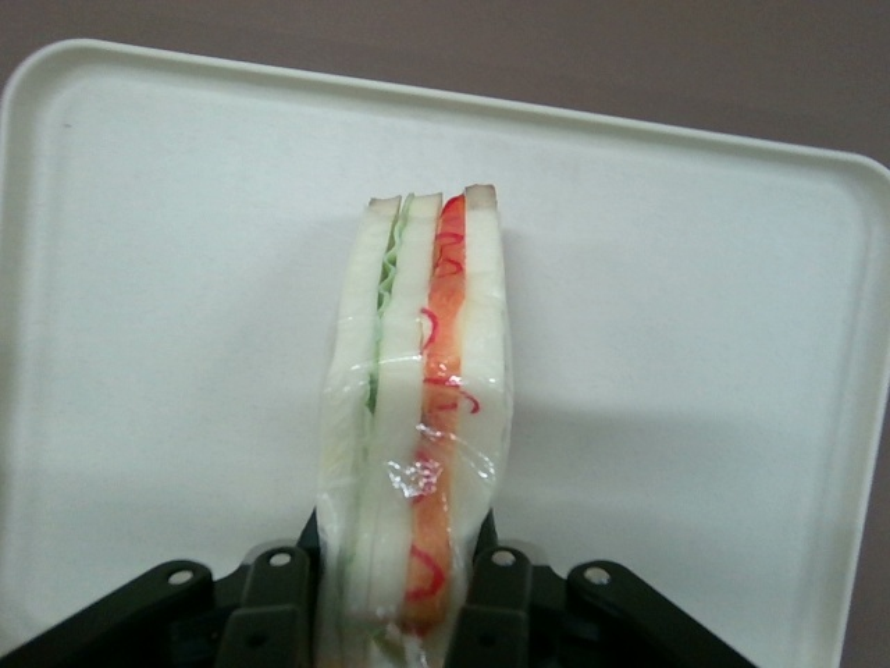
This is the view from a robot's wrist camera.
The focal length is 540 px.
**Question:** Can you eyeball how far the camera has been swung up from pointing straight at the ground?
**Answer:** 3°

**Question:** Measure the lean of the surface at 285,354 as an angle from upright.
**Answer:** 90°

